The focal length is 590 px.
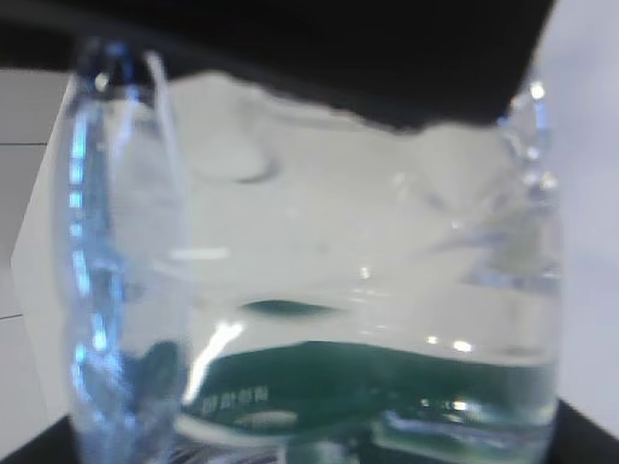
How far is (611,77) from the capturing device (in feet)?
0.879

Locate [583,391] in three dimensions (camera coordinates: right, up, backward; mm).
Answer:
(136, -79, -297)

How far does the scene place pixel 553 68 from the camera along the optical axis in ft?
0.942

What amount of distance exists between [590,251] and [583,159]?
44 mm

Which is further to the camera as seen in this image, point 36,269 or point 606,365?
point 36,269

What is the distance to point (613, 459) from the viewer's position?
7.7 centimetres

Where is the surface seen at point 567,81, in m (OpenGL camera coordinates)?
(0.122, 0.071, -0.283)

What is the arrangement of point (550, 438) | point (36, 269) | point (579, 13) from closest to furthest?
1. point (550, 438)
2. point (579, 13)
3. point (36, 269)

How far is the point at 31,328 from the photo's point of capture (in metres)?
1.082

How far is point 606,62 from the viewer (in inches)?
10.56

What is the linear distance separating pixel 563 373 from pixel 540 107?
13.4 cm

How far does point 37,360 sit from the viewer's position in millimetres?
1079

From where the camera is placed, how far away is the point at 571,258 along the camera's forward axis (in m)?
0.292

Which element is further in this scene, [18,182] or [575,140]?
[18,182]

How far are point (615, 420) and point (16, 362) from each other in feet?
3.444

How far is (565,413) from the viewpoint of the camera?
0.089m

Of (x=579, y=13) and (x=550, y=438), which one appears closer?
(x=550, y=438)

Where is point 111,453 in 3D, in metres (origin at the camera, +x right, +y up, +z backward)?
(-0.028, -0.031, -0.085)

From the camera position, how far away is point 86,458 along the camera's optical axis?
3.10 inches

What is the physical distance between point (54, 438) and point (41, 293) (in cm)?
101.8

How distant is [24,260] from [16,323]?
0.134m

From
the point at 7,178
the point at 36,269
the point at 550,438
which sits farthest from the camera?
the point at 7,178
